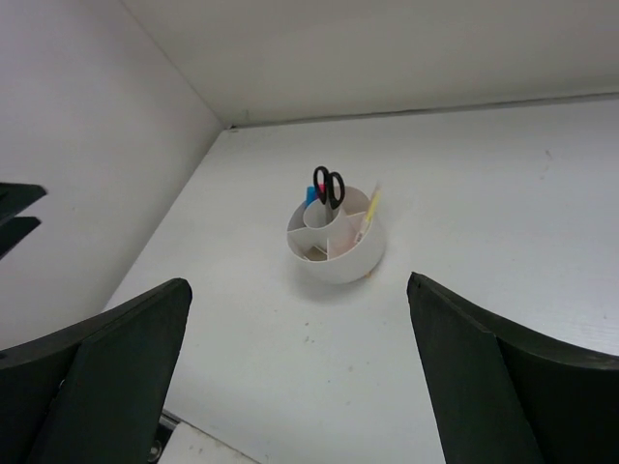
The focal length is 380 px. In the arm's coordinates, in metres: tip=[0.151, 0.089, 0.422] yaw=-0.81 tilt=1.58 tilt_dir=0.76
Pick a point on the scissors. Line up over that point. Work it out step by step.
Scissors: at (327, 198)
Going straight down, the gripper lands at: (458, 463)
Gap right in the picture ≈ -0.093 m
Gap up in the picture ≈ 0.342 m
Picture right, in the arm's axes = (cos(yaw), sin(yaw)) = (cos(-0.81), sin(-0.81)) = (0.689, -0.724)
Picture up, in the arm's axes = (-sin(yaw), cos(yaw)) = (0.724, 0.689)
Move = gap right · picture right + gap up · picture up = -0.093 · (0.689, -0.724) + 0.342 · (0.724, 0.689) = (0.184, 0.303) m
New position = tip + move = (0.151, 0.089) + (0.184, 0.303) = (0.335, 0.392) m
Length of the move = √(0.184² + 0.303²) = 0.354 m
Lined up before the move (within 0.02 m)? 0.354 ≥ 0.02, so no
